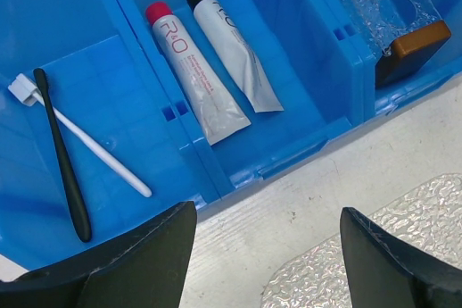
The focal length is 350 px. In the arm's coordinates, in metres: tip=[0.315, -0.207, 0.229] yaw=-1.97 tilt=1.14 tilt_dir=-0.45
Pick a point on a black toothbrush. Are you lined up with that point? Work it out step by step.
Black toothbrush: at (77, 206)
Where the gripper would land if lowered vertically: (254, 241)
Error right in the image ≈ -0.169 m
Error up in the image ≈ 0.027 m
Image right, in the arm's axes = (cos(yaw), sin(yaw)) = (cos(-1.97), sin(-1.97)) = (-0.389, -0.921)
Image up, in the arm's axes = (-sin(yaw), cos(yaw)) = (0.921, -0.389)
Move = error right * image right + error up * image up = -0.169 * (-0.389, -0.921) + 0.027 * (0.921, -0.389) = (0.091, 0.145) m
Target = tip + move = (0.315, -0.207) + (0.091, 0.145) = (0.406, -0.062) m
Distance to move = sqrt(0.091^2 + 0.145^2) = 0.171 m
Lined up (within 0.02 m)? 0.171 >= 0.02, so no
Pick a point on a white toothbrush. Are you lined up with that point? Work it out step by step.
White toothbrush: at (23, 88)
Where the gripper would land if lowered vertically: (254, 241)
Error right in the image ≈ -0.232 m
Error up in the image ≈ 0.142 m
Image right, in the arm's axes = (cos(yaw), sin(yaw)) = (cos(-1.97), sin(-1.97)) = (-0.389, -0.921)
Image up, in the arm's axes = (-sin(yaw), cos(yaw)) = (0.921, -0.389)
Move = error right * image right + error up * image up = -0.232 * (-0.389, -0.921) + 0.142 * (0.921, -0.389) = (0.221, 0.158) m
Target = tip + move = (0.315, -0.207) + (0.221, 0.158) = (0.536, -0.049) m
Distance to move = sqrt(0.221^2 + 0.158^2) = 0.272 m
Lined up (within 0.02 m)? 0.272 >= 0.02, so no
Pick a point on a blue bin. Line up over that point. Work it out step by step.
Blue bin: at (72, 8)
Where the gripper would land if lowered vertically: (254, 241)
Error right in the image ≈ -0.176 m
Error up in the image ≈ 0.203 m
Image right, in the arm's axes = (cos(yaw), sin(yaw)) = (cos(-1.97), sin(-1.97)) = (-0.389, -0.921)
Image up, in the arm's axes = (-sin(yaw), cos(yaw)) = (0.921, -0.389)
Move = error right * image right + error up * image up = -0.176 * (-0.389, -0.921) + 0.203 * (0.921, -0.389) = (0.255, 0.083) m
Target = tip + move = (0.315, -0.207) + (0.255, 0.083) = (0.570, -0.124) m
Distance to move = sqrt(0.255^2 + 0.083^2) = 0.268 m
Lined up already (within 0.02 m)? 0.268 >= 0.02, so no
